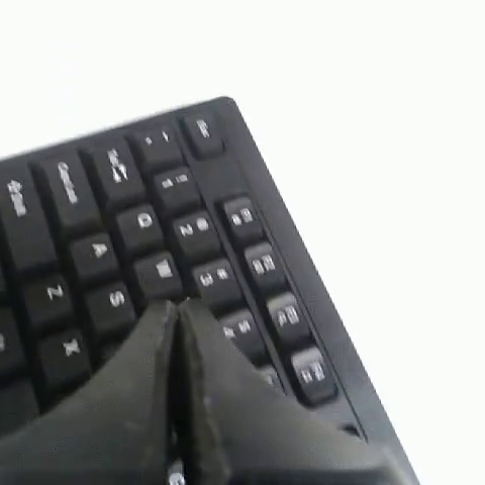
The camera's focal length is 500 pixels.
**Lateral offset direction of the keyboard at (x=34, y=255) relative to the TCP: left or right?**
left

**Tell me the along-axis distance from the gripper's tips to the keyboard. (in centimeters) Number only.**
5.9

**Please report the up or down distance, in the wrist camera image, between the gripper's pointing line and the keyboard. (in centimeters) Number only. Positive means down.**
-0.2

